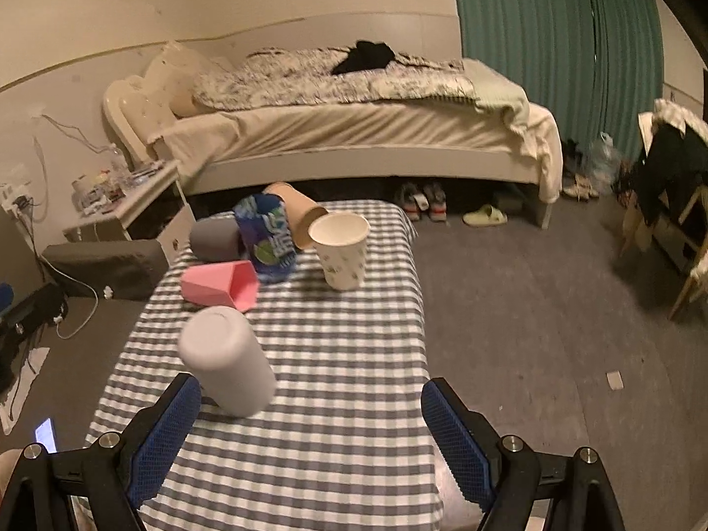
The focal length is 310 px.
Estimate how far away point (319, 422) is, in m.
0.28
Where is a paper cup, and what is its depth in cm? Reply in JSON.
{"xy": [342, 249], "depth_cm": 34.1}
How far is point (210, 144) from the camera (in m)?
1.23
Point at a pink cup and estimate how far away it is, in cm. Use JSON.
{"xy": [221, 286], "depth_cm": 35.3}
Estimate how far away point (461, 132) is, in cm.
102.2
